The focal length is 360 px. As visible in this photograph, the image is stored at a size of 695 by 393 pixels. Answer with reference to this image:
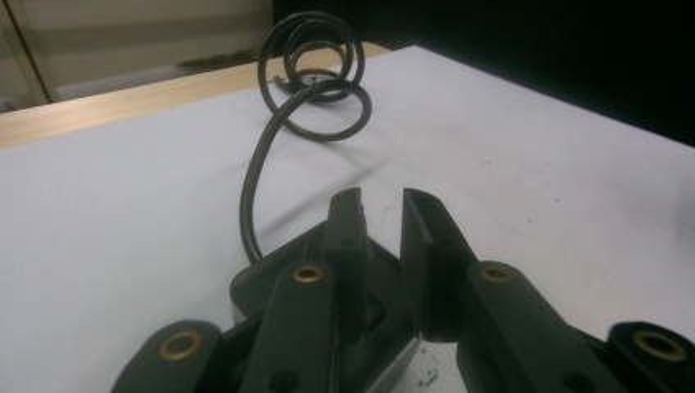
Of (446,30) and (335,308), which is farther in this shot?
(446,30)

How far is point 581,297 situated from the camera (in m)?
0.214

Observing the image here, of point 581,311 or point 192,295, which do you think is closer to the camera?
point 192,295

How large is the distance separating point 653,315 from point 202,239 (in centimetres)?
27.3

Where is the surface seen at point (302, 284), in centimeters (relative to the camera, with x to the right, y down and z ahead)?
(-0.9, 1.7, 6.9)

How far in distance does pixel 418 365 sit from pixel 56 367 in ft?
0.515

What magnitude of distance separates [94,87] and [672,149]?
5.031 ft

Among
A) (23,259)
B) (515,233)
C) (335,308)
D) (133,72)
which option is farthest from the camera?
(133,72)

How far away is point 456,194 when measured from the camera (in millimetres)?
278

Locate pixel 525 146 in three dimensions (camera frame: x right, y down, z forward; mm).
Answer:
(176, -50, 352)

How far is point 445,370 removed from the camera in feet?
0.553

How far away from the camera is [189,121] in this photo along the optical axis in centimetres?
30.4

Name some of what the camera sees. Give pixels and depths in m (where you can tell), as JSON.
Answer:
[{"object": "coil", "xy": [317, 77]}, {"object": "cube", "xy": [264, 275], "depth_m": 0.125}]

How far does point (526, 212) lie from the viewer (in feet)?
0.891

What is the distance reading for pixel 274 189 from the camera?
25.3 cm

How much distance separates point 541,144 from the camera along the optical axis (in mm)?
358

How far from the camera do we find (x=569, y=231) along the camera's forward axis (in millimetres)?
260

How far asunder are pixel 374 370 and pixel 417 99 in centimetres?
34.8
